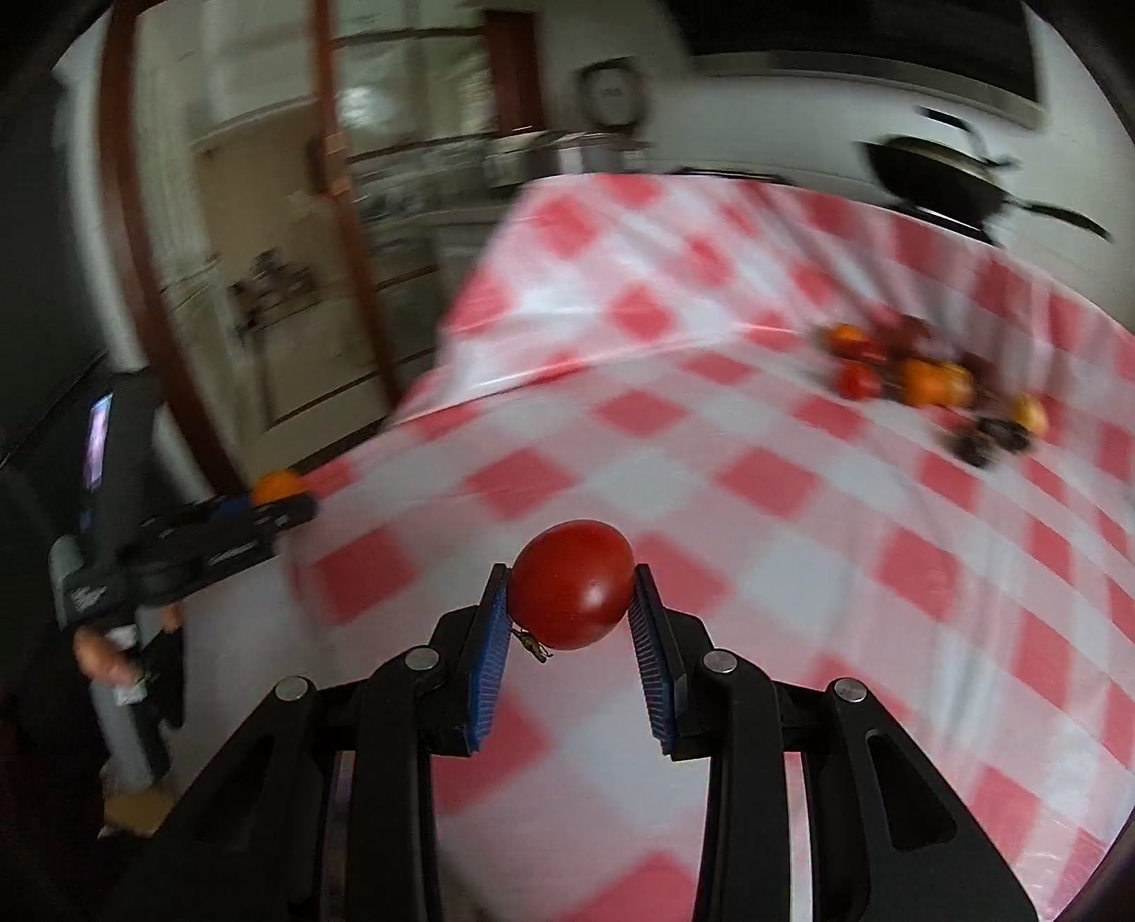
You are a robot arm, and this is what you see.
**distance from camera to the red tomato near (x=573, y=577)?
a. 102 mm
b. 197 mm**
a. 102 mm

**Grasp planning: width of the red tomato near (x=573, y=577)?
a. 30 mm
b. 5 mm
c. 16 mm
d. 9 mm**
a. 30 mm

